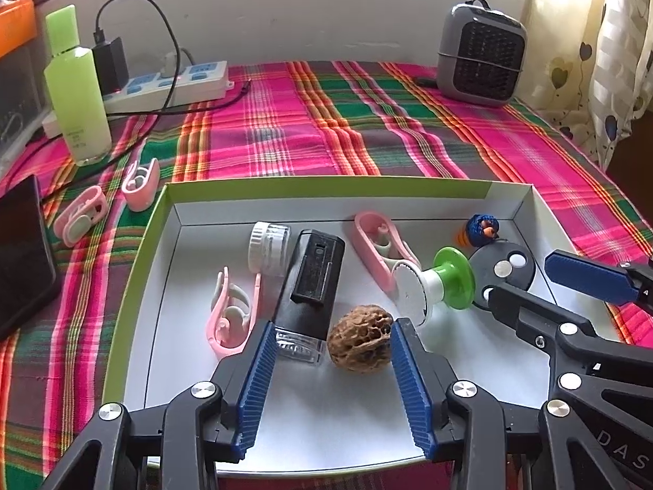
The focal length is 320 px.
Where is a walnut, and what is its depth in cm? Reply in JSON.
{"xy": [360, 343], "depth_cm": 12.8}
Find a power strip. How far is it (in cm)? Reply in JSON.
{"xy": [198, 91], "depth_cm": 31.1}
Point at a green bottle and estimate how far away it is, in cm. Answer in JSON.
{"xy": [75, 88], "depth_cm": 18.8}
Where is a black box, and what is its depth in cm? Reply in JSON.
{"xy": [317, 274], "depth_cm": 15.2}
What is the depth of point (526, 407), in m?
0.07
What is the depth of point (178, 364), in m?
0.14
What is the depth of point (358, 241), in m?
0.18
